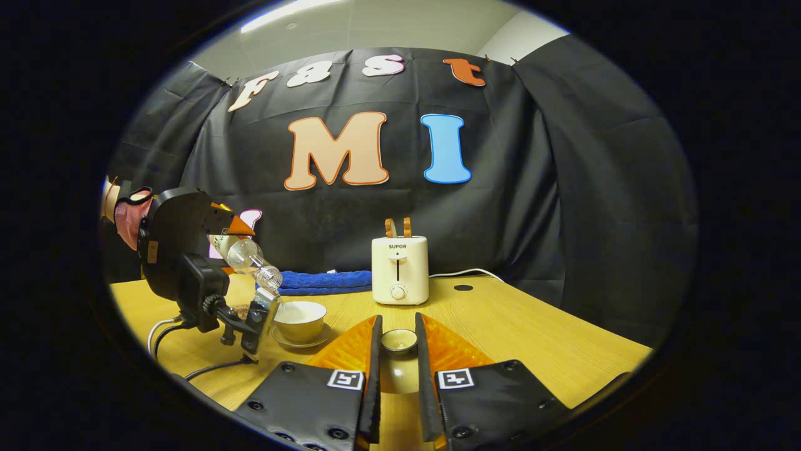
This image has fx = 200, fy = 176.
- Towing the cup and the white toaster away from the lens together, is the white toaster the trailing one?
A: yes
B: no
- B: no
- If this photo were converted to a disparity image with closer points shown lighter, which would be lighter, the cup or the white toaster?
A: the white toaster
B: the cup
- B: the cup
